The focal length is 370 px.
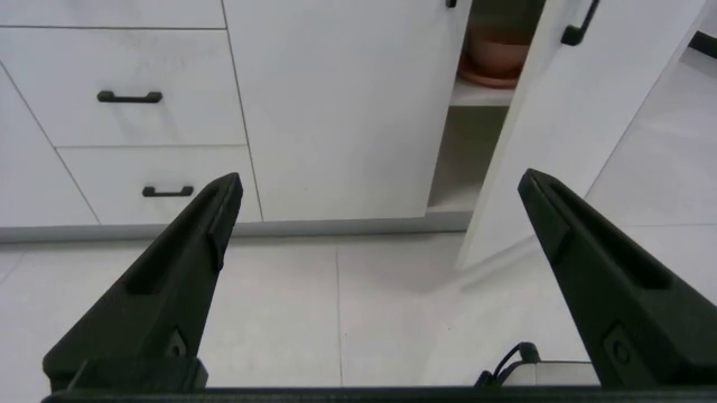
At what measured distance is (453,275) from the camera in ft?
2.956

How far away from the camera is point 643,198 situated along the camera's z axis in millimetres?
1180

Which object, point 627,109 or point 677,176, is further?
point 677,176

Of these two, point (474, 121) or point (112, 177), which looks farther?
point (474, 121)

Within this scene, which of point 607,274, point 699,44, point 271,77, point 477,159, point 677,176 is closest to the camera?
point 607,274

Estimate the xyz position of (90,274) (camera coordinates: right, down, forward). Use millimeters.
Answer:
(-630, 160, 865)

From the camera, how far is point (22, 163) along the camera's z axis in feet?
2.436

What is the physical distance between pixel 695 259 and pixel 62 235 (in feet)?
5.445

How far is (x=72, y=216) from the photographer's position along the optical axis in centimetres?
83.2

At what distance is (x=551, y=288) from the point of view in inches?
34.87

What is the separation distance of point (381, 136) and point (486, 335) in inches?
18.78

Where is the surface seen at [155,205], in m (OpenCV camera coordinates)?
(-0.451, -0.003, 0.819)

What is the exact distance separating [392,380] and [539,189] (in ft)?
2.234

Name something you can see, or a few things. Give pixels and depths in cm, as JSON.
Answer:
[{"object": "pink plate", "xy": [491, 77], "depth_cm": 77.5}, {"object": "pink bowl", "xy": [500, 45], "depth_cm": 74.0}]

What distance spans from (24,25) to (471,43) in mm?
796

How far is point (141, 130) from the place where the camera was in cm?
70.2

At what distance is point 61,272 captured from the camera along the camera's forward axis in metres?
0.868

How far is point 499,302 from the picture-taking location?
85.2cm
